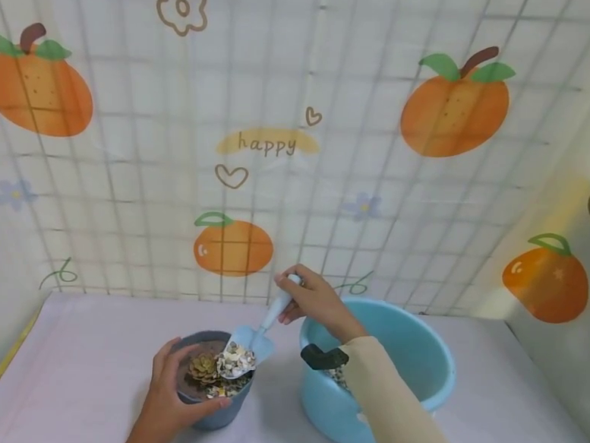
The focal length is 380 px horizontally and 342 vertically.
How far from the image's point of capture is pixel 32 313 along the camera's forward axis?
0.71 m

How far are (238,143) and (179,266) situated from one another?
321 millimetres

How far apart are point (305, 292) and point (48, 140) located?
1.604ft

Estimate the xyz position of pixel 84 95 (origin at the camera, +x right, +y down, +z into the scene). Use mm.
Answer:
(-306, -203, 521)

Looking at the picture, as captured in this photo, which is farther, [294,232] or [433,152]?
[294,232]

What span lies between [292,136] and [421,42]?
214mm

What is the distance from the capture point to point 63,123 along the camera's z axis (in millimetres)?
553

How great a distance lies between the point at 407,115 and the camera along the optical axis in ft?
1.92

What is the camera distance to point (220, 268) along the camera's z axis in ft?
2.50

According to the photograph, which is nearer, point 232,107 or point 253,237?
point 232,107

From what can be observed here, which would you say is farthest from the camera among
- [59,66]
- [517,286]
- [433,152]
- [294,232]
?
[517,286]

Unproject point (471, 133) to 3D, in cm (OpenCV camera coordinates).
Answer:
(26.2, -14.5, 61.4)

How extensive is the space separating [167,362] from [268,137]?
405 mm

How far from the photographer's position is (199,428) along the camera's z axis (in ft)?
1.90

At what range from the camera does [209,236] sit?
0.70 metres

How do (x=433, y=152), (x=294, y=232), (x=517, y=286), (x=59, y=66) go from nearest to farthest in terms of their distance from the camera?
1. (x=59, y=66)
2. (x=433, y=152)
3. (x=294, y=232)
4. (x=517, y=286)

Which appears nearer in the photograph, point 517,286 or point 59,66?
point 59,66

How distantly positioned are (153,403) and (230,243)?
0.34 metres

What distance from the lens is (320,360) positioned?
480 millimetres

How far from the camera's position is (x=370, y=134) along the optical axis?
0.60 m

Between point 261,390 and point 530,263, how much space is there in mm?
577

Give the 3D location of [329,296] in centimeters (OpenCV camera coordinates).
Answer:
(4.7, 11.7, 53.5)

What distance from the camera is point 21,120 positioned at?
0.55 m
